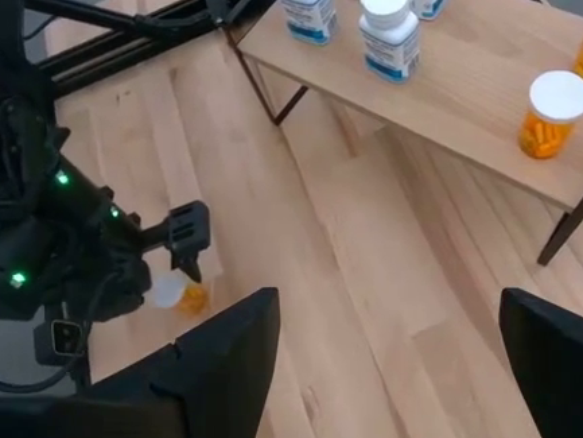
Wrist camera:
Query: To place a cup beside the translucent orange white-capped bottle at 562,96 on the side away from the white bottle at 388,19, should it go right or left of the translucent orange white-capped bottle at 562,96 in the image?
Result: right
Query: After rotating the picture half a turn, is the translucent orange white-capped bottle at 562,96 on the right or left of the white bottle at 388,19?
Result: left
